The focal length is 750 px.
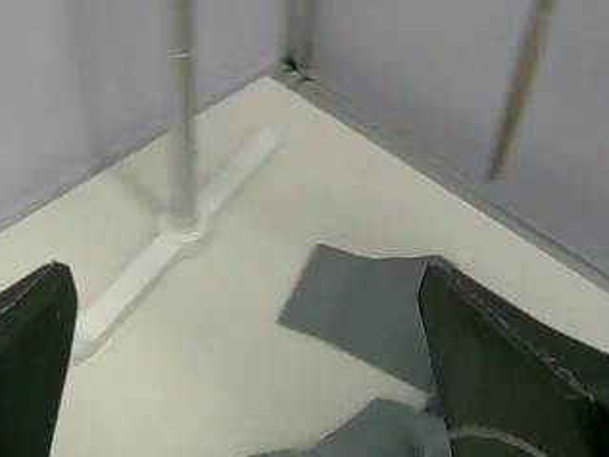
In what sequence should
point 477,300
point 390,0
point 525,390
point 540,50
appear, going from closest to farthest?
point 525,390
point 477,300
point 540,50
point 390,0

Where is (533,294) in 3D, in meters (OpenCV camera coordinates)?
(0.238, 0.068, 0.800)

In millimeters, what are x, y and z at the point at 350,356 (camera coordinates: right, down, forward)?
(44, 123, 737)

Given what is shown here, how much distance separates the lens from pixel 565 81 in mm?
790

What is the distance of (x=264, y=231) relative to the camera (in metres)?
0.838

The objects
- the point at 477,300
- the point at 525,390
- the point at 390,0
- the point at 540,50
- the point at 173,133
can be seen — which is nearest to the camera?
the point at 525,390

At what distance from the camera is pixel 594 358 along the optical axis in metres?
0.100

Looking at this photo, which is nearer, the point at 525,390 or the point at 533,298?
the point at 525,390

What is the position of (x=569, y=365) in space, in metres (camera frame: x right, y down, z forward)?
(0.033, 0.017, 0.097)

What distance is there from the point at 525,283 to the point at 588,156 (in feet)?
0.506

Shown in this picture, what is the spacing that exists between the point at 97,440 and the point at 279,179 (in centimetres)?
37.2

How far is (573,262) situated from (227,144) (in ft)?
1.403

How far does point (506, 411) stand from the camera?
0.108 metres

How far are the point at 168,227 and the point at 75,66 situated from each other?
7.93 inches

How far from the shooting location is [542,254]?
837 millimetres

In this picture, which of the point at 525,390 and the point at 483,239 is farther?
the point at 483,239

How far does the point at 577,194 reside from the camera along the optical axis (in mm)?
860

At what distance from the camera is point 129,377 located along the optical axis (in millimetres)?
706

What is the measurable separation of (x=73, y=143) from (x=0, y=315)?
30.73 inches

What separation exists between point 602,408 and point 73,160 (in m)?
0.847

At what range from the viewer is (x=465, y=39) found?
0.851 metres

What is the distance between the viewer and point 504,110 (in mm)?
846

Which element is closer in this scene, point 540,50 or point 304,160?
point 540,50
